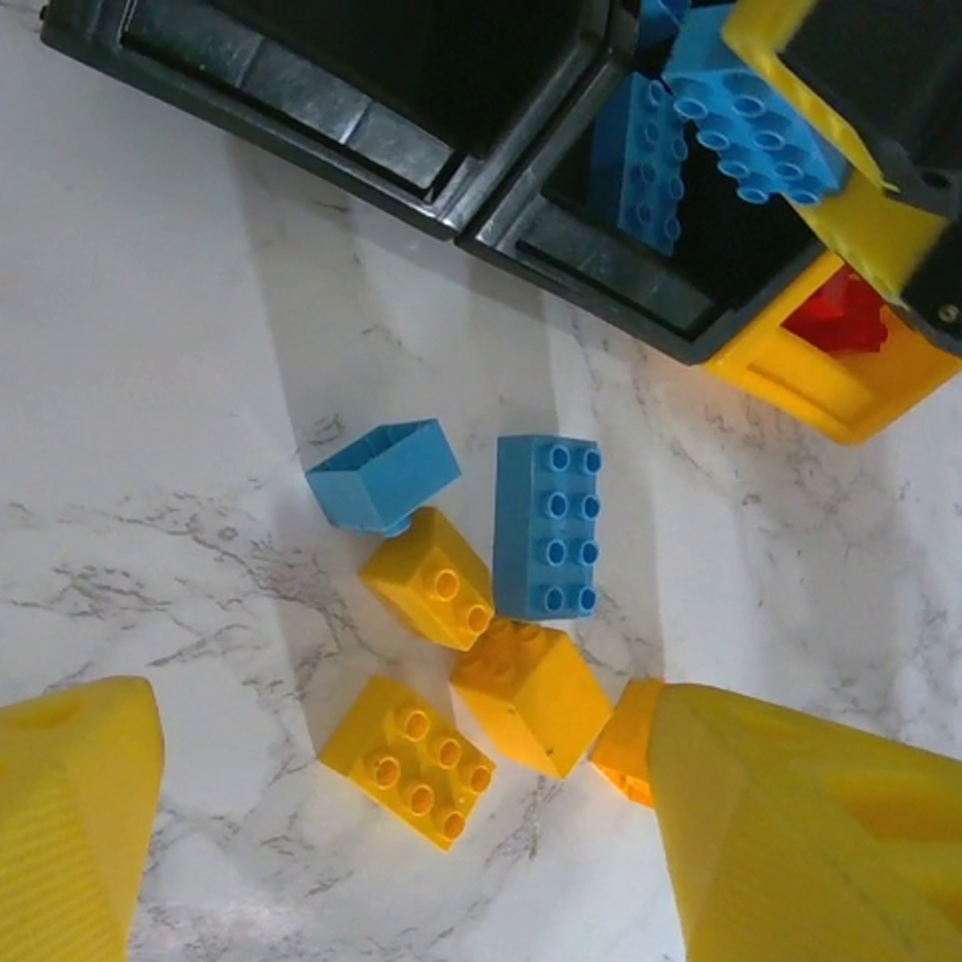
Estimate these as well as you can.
Input: Someone faces the lens and wants the blue lego at <546, 490>. Starting from the yellow lego at <393, 746>, which way should they reach, their left or right?
Output: left
Input: Which would be the incorrect pick if the instruction was 'take the one on the left in this view', the yellow lego at <393, 746> or the blue brick at <638, 145>?
Output: the blue brick
